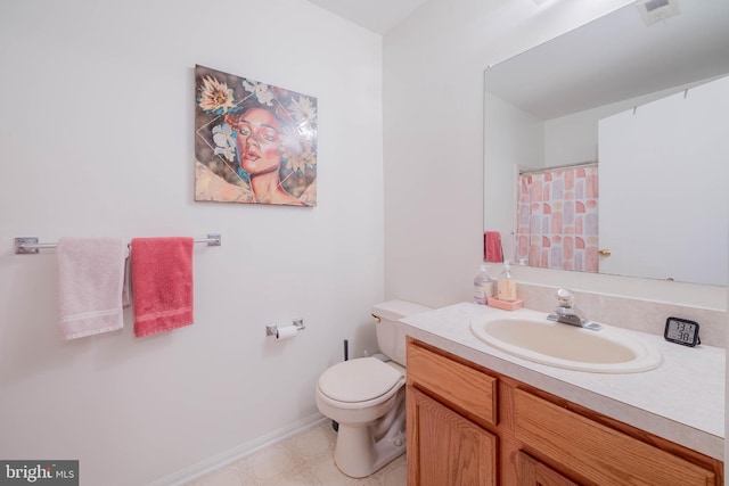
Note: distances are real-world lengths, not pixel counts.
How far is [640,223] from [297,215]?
4.99 feet

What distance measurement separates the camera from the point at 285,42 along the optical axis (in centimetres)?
163

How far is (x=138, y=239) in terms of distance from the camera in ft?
4.01

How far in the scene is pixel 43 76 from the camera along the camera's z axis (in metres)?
1.09

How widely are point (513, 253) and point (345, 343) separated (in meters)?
1.09

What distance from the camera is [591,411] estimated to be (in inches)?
26.3

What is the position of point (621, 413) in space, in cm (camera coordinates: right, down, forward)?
(55, 36, 62)

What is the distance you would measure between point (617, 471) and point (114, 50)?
2.12 metres

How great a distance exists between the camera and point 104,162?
120cm

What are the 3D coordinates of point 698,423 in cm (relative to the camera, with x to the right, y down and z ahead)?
(63, 34, 55)

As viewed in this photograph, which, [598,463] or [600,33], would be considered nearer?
[598,463]

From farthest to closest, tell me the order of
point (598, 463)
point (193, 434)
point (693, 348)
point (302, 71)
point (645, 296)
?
1. point (302, 71)
2. point (193, 434)
3. point (645, 296)
4. point (693, 348)
5. point (598, 463)

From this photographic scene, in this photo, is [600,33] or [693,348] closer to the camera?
[693,348]

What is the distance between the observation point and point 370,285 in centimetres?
203

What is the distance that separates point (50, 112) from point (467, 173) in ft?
5.87

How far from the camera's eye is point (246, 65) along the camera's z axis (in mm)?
1513

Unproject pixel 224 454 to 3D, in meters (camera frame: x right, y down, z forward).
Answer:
(-0.71, 1.08, 1.49)

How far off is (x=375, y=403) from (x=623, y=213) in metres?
1.26

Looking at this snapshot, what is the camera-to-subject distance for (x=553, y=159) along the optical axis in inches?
48.3

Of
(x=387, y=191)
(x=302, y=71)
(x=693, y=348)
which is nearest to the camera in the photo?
(x=693, y=348)

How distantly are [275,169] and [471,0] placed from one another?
4.33 feet

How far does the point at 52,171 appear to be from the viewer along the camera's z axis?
1115mm
